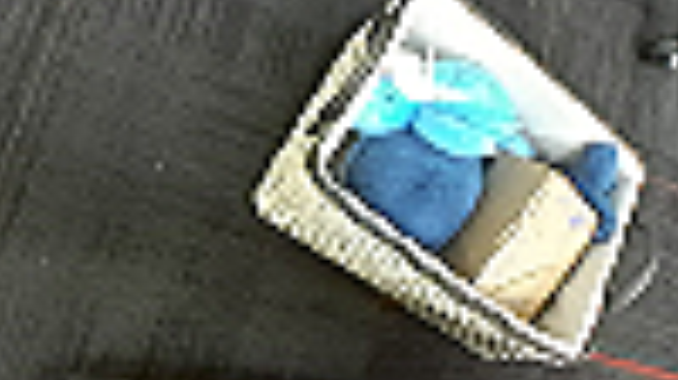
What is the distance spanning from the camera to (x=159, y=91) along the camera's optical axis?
0.705 metres

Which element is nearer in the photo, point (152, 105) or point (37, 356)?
point (37, 356)

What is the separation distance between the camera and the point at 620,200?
737mm

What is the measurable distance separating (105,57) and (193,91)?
9.4 cm

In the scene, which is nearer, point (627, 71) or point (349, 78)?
point (349, 78)

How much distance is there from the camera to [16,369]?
600 mm

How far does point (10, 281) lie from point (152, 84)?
9.79 inches

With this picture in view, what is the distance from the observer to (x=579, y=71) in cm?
97.7

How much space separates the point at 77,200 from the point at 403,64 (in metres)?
0.365

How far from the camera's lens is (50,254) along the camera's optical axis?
0.631 metres

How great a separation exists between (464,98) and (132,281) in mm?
409

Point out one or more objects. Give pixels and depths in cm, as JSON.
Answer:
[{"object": "floor", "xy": [50, 159], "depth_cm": 64.9}, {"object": "basket", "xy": [349, 234], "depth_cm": 63.0}]

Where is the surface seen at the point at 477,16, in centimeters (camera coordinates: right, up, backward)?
(15.6, 19.1, -67.9)

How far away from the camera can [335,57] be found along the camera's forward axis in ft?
2.636

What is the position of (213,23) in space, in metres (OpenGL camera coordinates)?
(-0.143, 0.192, -0.746)

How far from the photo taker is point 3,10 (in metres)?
0.661

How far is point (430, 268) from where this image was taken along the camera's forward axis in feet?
1.986

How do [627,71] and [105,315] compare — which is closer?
[105,315]
